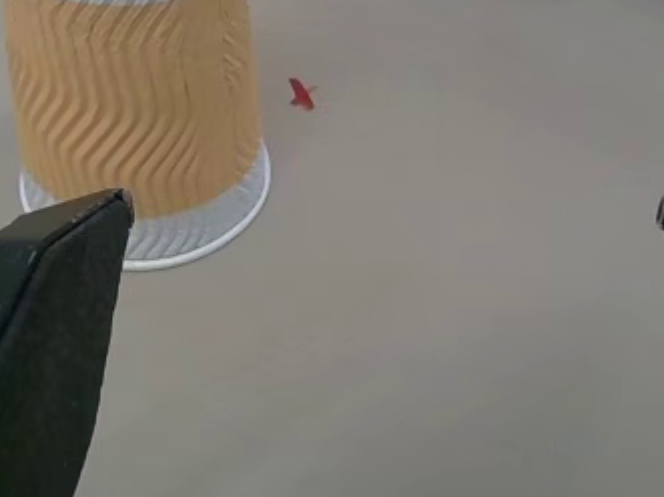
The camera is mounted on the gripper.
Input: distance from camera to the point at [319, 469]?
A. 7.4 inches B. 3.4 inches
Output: A
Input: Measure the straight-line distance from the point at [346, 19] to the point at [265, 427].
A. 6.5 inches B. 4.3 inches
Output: A
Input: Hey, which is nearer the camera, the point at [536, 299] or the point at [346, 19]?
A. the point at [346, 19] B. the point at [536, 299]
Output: B
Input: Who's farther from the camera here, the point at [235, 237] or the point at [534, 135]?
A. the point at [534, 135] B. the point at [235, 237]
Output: A
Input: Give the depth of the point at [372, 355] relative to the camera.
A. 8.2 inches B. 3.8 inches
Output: A
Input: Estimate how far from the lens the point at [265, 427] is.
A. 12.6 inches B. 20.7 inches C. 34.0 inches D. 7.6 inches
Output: D
